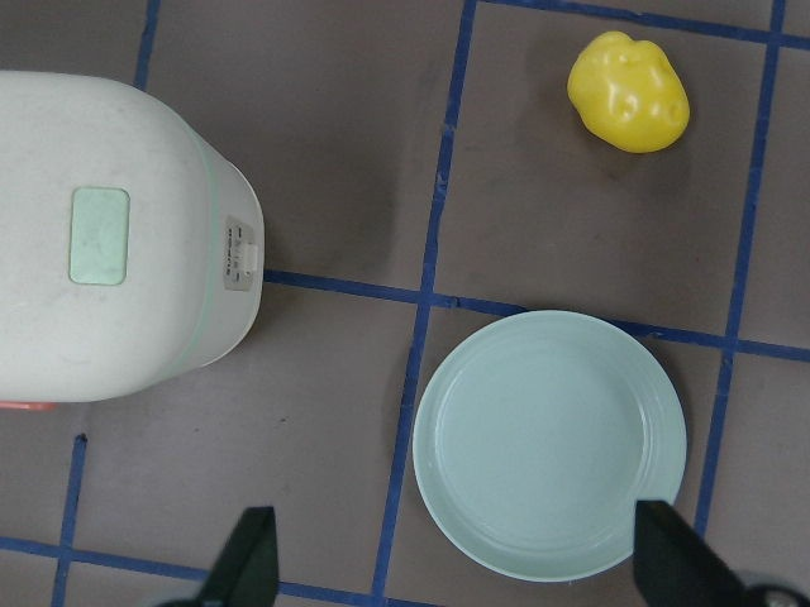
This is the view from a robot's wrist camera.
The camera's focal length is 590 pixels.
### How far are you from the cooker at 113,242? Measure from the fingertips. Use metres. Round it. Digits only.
0.20

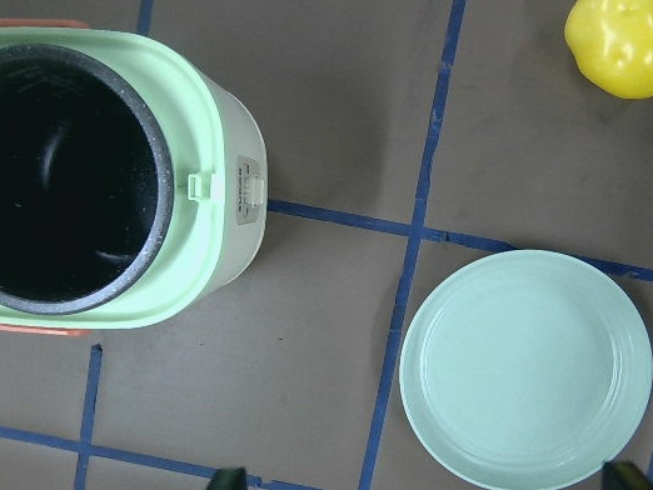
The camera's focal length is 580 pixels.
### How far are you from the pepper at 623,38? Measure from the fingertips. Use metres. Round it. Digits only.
0.37

